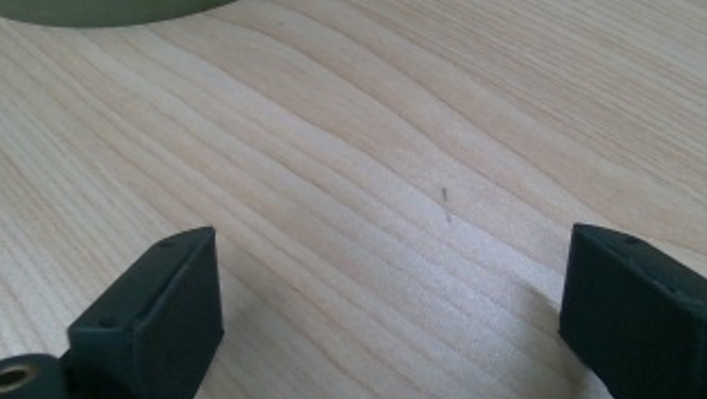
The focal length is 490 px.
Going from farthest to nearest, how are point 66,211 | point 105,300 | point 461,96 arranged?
point 461,96 > point 66,211 > point 105,300

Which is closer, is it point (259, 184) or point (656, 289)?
point (656, 289)

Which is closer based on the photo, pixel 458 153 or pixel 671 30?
pixel 458 153

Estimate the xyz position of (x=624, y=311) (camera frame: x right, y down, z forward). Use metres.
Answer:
(0.042, 0.017, 0.075)

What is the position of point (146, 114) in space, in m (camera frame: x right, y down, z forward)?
(-0.057, -0.023, 0.135)

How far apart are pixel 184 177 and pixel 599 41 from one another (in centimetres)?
12.8

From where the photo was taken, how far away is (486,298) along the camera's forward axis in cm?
10.8

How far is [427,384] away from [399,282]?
0.023m

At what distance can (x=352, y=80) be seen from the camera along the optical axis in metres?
0.142

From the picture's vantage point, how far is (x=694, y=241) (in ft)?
0.383

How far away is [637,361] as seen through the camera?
72 mm

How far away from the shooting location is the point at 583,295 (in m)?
0.084

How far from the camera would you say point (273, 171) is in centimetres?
12.6

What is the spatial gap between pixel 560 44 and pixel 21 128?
0.155 metres

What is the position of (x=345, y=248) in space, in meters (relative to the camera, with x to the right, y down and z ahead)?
(-0.002, 0.011, 0.114)

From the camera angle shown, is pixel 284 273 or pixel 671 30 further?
pixel 671 30

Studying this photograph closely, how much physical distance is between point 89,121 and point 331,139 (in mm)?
66

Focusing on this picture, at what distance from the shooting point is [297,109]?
136 millimetres

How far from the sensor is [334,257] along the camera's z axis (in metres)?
0.113

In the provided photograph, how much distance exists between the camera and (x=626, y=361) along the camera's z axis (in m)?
0.074

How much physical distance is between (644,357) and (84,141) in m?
0.133

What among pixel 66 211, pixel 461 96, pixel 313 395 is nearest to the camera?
pixel 313 395

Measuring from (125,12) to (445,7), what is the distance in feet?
0.320
